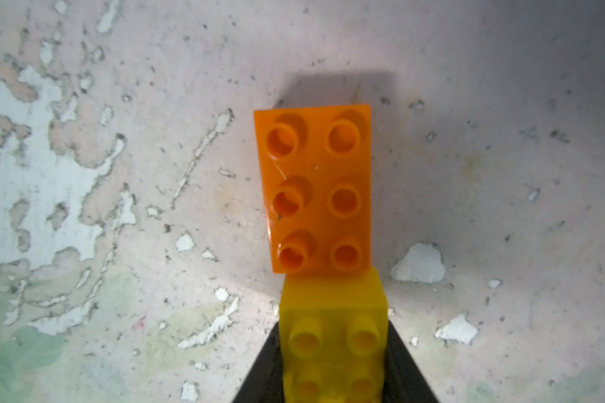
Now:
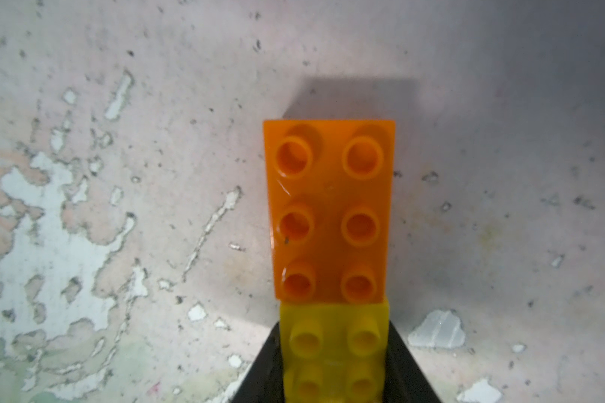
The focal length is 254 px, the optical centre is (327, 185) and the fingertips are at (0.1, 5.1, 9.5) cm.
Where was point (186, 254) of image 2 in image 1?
[175, 180]
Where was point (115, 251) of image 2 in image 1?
[103, 175]
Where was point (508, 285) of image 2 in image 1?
[487, 219]
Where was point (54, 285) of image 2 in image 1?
[40, 211]
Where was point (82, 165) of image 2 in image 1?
[72, 81]
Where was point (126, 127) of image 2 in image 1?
[118, 42]
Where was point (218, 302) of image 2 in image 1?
[207, 231]
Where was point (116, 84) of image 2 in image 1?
out of view
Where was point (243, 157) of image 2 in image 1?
[235, 78]
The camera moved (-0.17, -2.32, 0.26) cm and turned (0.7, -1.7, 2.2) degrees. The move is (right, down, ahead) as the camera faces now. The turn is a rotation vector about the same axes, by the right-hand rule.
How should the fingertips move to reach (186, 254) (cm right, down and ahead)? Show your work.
Same point in image 1: (175, 180)
Lens distortion: small
Without the rotation = (175, 180) rotated by (-0.7, 1.7, -2.2) degrees = (185, 189)
Shift in y = 189 - 254 = -65 px
Pixels from centre = 189 - 185 = 4 px
Depth = (focal length * move down - pixels from centre * move ahead) / shift = (254 * (-2.32) - 4 * 0.26) / (-65) = (-589.28 - 1.04) / (-65) = -590.32 / (-65) = 9.1 cm
Right of the camera ≈ -5.1 cm
Down from the camera ≈ 2.3 cm
From the fingertips = (right, down, depth) - fingertips = (-5.1, 2.3, 9.1) - (0.1, 5.1, 9.5) = (-5.2, -2.8, -0.4) cm
Between the fingers? no
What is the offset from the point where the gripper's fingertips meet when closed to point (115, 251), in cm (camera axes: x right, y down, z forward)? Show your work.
Same point in image 1: (103, 175)
Lens distortion: small
Without the rotation = (103, 175) rotated by (-0.7, 1.7, -2.2) degrees = (116, 187)
Shift in y = 187 - 251 = -64 px
Pixels from centre = 187 - 185 = 2 px
Depth = (focal length * move down - pixels from centre * move ahead) / shift = (254 * (-2.32) - 2 * 0.26) / (-64) = (-589.28 - 0.52) / (-64) = -589.8 / (-64) = 9.2 cm
Right of the camera = (x - centre x) * depth / focal length = (115 - 327) * 9.2 / 254 = -7.7 cm
Down from the camera = (y - centre y) * depth / focal length = (251 - 185) * 9.2 / 254 = 2.4 cm
From the fingertips = (right, down, depth) - fingertips = (-7.7, 2.4, 9.2) - (0.1, 5.1, 9.5) = (-7.8, -2.7, -0.3) cm
Between the fingers? no
